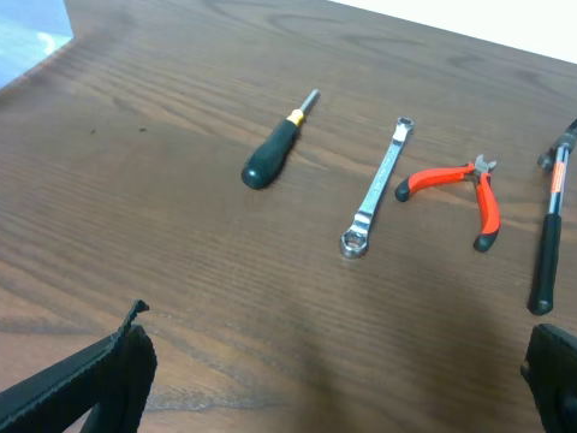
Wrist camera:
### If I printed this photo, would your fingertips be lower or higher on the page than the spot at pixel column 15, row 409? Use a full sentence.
In the photo, the fingertips appear higher than the spot at pixel column 15, row 409.

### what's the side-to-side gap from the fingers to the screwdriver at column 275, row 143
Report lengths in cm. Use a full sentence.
With respect to the gripper tips, the lateral displacement of the screwdriver at column 275, row 143 is 5.1 centimeters left.

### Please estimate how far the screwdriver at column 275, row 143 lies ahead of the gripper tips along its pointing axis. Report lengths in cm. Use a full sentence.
Counting only the direction the gripper points, the screwdriver at column 275, row 143 is ahead of the jaw tips by 24.0 centimeters.

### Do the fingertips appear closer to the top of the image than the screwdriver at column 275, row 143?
No.

